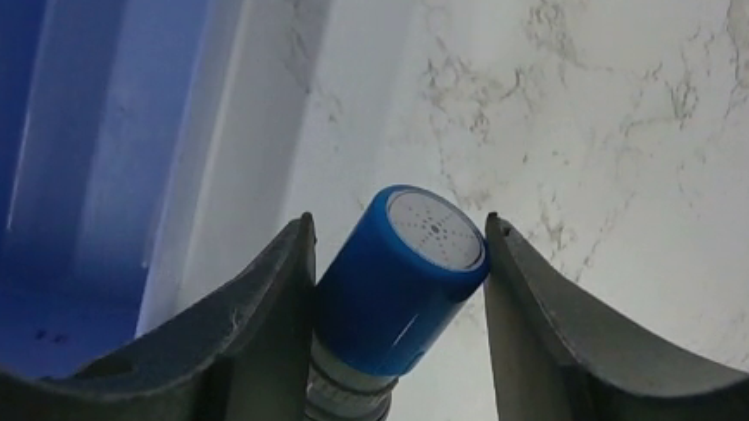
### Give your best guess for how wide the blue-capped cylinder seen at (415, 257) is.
1.0 inches

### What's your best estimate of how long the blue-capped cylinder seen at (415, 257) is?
1.5 inches

